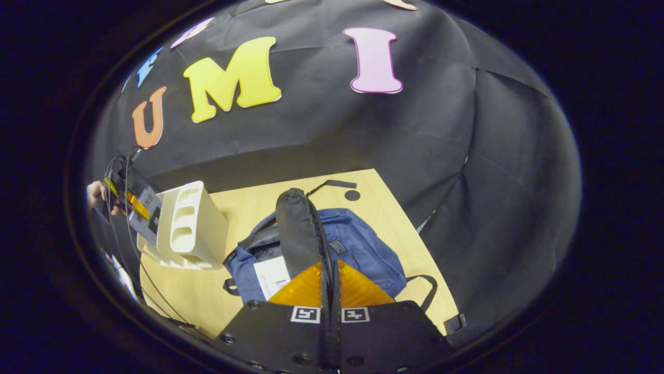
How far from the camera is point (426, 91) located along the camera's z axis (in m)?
0.39

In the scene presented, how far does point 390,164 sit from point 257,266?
0.62m

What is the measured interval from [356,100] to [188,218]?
2.108ft

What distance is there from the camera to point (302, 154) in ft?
1.94

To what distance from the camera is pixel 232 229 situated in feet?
1.71

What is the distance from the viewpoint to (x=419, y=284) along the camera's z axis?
0.34 metres

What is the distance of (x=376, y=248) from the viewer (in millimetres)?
376

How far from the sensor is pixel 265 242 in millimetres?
412

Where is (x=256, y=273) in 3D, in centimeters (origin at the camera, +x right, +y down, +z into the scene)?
(-17.1, 19.0, 35.0)

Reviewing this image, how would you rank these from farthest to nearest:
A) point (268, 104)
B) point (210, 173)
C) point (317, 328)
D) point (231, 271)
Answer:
point (210, 173) > point (268, 104) > point (231, 271) > point (317, 328)

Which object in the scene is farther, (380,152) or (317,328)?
(380,152)

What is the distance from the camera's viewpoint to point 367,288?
0.320 feet

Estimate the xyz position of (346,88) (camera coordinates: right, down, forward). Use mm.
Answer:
(56, -397, 411)

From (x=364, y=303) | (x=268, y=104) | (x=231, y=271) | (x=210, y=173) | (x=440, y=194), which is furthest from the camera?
(x=440, y=194)

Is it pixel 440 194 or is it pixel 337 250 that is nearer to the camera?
pixel 337 250

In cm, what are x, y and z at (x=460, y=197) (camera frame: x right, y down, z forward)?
(59.8, -2.8, 60.5)

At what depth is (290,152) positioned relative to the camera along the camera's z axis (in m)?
0.58

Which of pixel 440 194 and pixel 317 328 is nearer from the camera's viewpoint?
pixel 317 328

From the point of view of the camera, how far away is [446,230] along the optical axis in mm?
710

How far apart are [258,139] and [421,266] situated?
0.68 meters

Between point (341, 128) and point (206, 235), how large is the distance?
21.98 inches

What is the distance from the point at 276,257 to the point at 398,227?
0.36m

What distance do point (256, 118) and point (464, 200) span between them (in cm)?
90.5
